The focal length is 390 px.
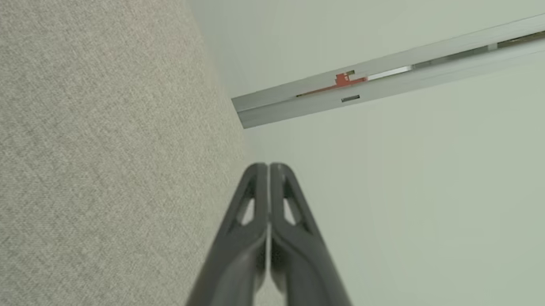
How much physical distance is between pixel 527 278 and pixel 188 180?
3.195 ft

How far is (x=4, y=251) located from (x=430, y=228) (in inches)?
35.08

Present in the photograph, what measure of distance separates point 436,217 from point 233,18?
0.612 metres

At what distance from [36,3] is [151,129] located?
10.1 cm

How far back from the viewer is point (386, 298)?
102.4 cm

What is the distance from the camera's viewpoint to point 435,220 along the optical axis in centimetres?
88.0

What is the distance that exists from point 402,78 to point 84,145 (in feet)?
2.102

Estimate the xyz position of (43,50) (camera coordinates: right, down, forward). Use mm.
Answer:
(-115, -52, 186)

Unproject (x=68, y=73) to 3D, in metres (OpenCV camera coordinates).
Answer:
(-0.108, -0.043, 0.199)

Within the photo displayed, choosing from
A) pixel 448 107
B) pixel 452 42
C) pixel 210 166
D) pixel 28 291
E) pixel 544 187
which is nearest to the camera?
pixel 28 291

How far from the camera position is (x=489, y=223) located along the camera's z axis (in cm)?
87.0

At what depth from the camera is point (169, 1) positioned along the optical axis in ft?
1.113

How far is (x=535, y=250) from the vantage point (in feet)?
2.932

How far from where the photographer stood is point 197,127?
0.330 meters

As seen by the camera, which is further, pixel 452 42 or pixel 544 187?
pixel 544 187

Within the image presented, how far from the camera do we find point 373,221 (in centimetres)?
90.1

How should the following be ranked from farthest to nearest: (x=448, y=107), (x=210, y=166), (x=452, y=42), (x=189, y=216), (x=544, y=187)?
(x=544, y=187), (x=448, y=107), (x=452, y=42), (x=210, y=166), (x=189, y=216)

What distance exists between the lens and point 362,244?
0.940m

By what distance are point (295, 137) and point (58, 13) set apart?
633 millimetres

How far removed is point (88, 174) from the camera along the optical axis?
19.8cm

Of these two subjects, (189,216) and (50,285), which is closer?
(50,285)

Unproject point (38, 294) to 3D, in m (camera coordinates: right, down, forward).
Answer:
(-0.101, 0.061, 0.160)

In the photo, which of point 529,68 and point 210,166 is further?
point 529,68
